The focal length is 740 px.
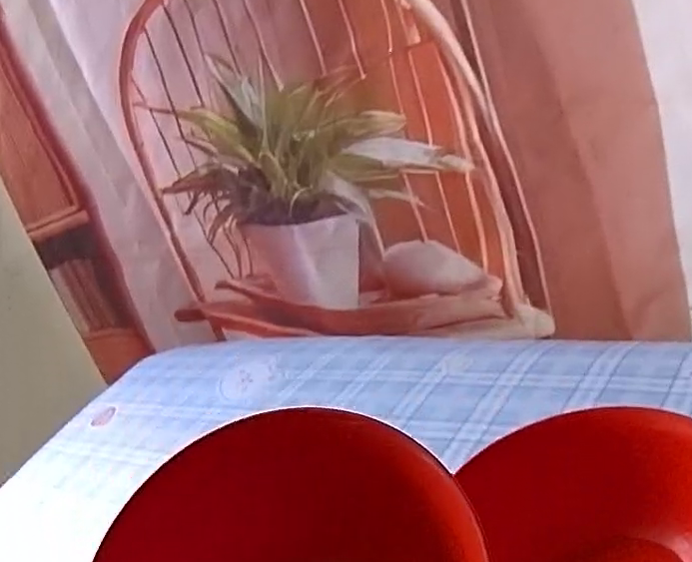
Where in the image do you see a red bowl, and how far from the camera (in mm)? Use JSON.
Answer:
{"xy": [291, 539], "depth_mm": 195}

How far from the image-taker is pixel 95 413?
1.992 ft

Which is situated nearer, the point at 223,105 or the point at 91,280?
the point at 223,105

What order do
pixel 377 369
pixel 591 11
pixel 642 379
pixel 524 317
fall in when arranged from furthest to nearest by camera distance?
pixel 524 317, pixel 377 369, pixel 591 11, pixel 642 379

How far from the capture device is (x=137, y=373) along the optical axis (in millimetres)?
653

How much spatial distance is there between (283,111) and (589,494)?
439mm

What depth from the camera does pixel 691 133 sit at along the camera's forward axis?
428mm

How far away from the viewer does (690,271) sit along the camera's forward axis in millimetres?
472

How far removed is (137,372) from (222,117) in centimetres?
23.9

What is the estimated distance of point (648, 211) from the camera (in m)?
0.471

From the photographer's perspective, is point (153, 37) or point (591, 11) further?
point (153, 37)

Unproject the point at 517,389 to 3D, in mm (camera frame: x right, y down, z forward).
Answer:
(96, 60, 408)

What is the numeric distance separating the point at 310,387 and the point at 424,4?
10.79 inches

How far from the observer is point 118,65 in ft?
2.339

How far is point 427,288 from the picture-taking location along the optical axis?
618 millimetres

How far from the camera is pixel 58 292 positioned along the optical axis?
3.409 ft

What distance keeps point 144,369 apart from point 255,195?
0.608 feet

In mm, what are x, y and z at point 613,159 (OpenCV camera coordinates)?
(172, -86, 470)
